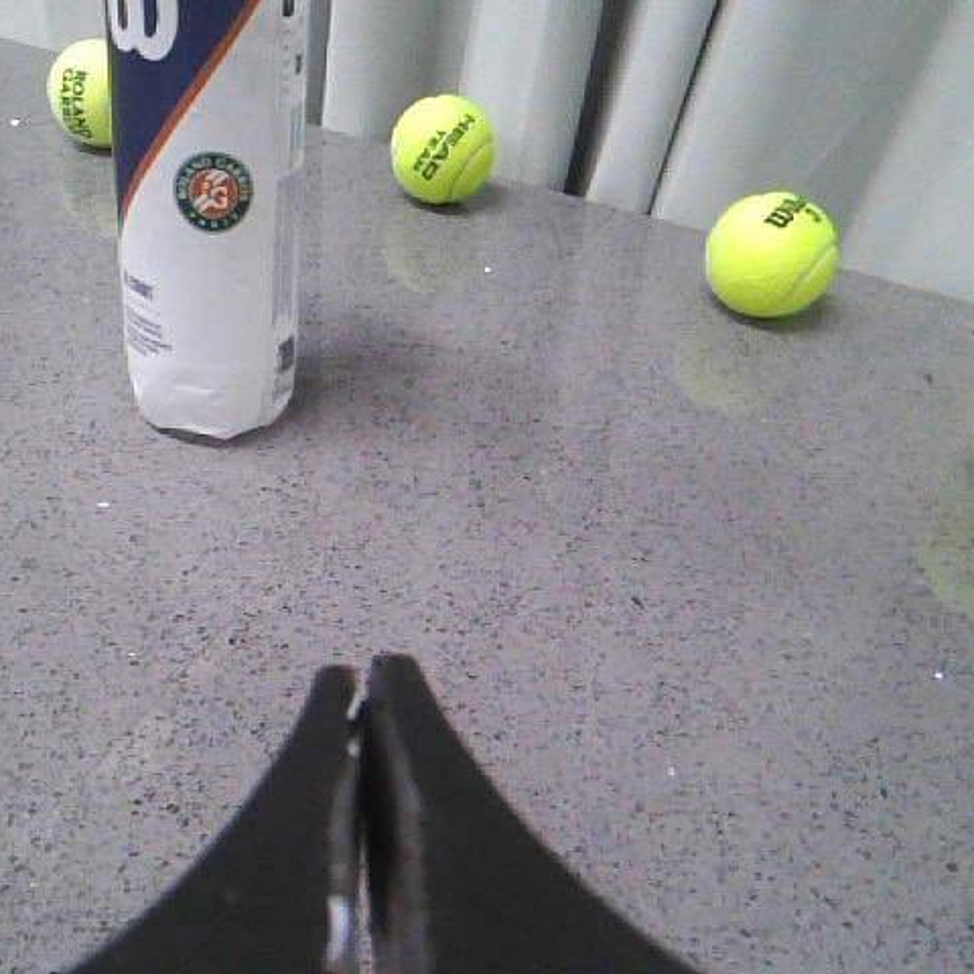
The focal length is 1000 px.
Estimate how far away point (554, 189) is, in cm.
70.2
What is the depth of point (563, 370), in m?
0.51
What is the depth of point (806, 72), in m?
0.58
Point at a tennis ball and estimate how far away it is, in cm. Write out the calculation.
Position in the image: (770, 248)
Edges: (771, 193), (771, 317)
Apparent size = 317 − 193 = 124 px
Actual size ≈ 6.5 cm
Depth = focal length × actual size ÷ apparent size = 1000 × 6.5 ÷ 124 = 52.4 cm
